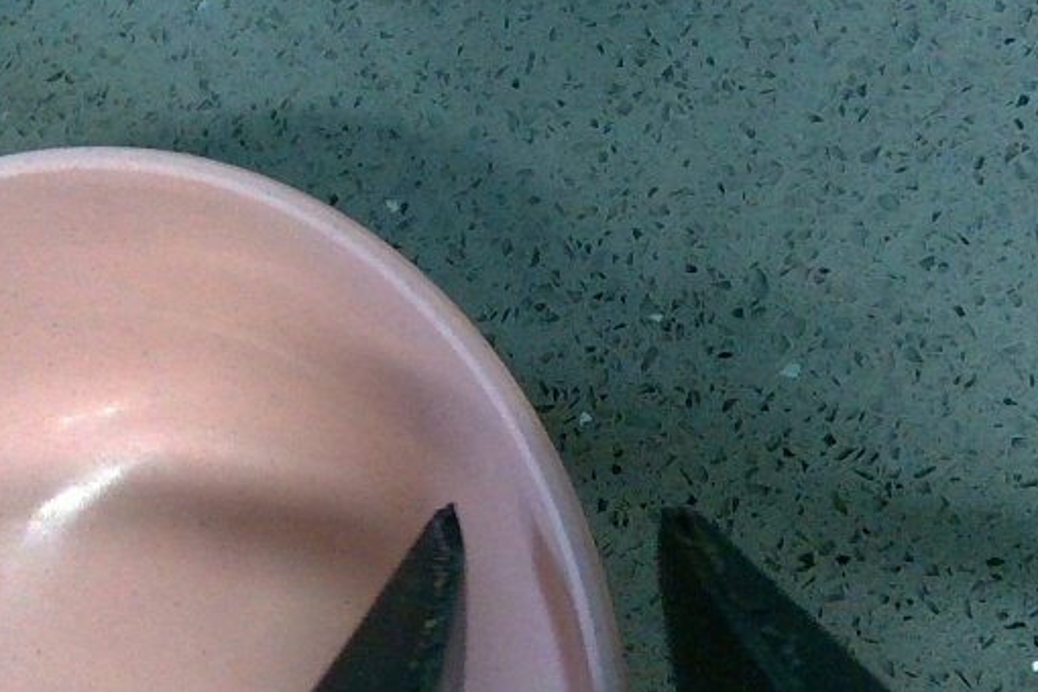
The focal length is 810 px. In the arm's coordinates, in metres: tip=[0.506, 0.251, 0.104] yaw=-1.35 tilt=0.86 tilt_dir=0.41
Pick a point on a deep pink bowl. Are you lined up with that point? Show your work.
Deep pink bowl: at (62, 522)
Where the gripper would land if lowered straight down: (530, 527)
Offset right in the image: about -0.085 m
Offset up in the image: about 0.004 m
Image right, in the arm's axes = (cos(yaw), sin(yaw)) = (cos(-1.35), sin(-1.35)) = (0.219, -0.976)
Image up, in the arm's axes = (-sin(yaw), cos(yaw)) = (0.976, 0.219)
Move = offset right * image right + offset up * image up = -0.085 * (0.219, -0.976) + 0.004 * (0.976, 0.219) = (-0.015, 0.084) m
Goal = tip + move = (0.506, 0.251) + (-0.015, 0.084) = (0.491, 0.335) m
Distance to move = sqrt((-0.015)^2 + 0.084^2) = 0.085 m
Lined up (within 0.02 m)? 0.085 >= 0.02, so no
